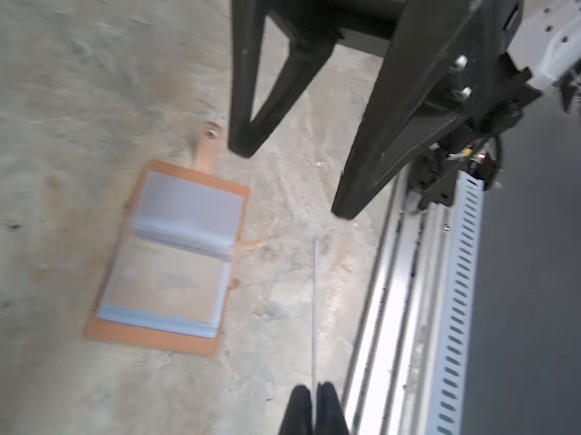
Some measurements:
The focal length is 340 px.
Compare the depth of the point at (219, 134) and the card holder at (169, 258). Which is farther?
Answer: The point at (219, 134) lies farther out.
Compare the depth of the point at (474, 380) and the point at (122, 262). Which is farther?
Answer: The point at (474, 380) lies farther out.
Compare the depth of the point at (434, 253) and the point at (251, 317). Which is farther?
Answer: The point at (434, 253) lies farther out.
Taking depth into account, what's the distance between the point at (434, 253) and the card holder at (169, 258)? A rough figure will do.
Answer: My estimate is 0.31 m.
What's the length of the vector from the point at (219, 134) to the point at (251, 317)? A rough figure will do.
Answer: The distance is about 0.19 m.
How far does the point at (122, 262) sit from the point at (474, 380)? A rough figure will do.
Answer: Around 0.39 m.
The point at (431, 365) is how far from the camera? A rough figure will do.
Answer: Its depth is about 0.36 m.
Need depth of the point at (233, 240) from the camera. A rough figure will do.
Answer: Approximately 0.34 m.
